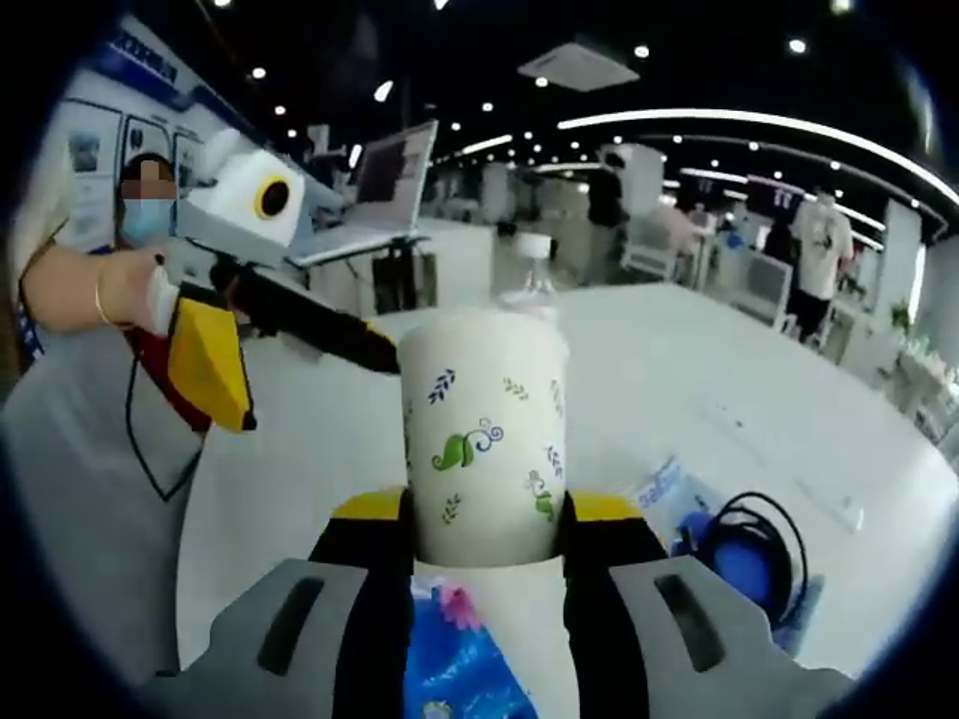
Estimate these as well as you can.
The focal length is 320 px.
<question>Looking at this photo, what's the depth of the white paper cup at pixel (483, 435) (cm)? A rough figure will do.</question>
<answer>The white paper cup at pixel (483, 435) lies at roughly 9 cm from the camera.</answer>
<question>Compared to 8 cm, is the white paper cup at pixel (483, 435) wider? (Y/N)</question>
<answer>N</answer>
